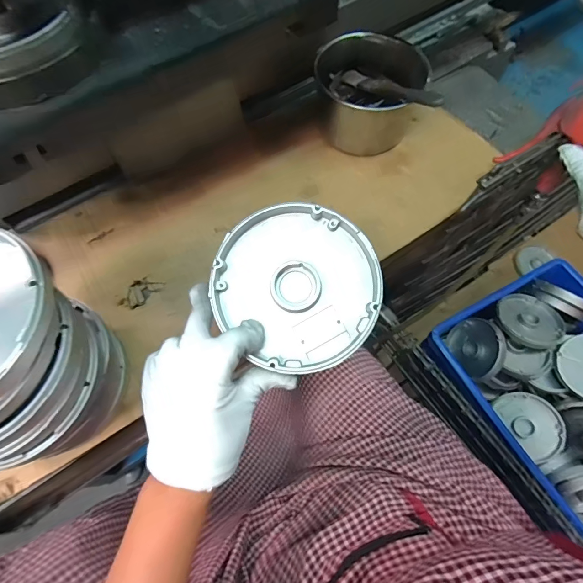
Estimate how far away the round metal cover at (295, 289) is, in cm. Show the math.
Opposite edges: (208, 291), (383, 291)
Actual span ≈ 15.1 cm
Span in the image = 383 − 208 = 175 px
Focal length ≈ 370 px
Depth = focal length × actual span / span in the image = 370 × 15.1 / 175 = 31.9 cm
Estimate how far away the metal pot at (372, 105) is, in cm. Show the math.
Opposite edges: (322, 98), (442, 98)
Actual span ≈ 16.6 cm
Span in the image = 442 − 322 = 120 px
Depth = focal length × actual span / span in the image = 370 × 16.6 / 120 = 51.2 cm
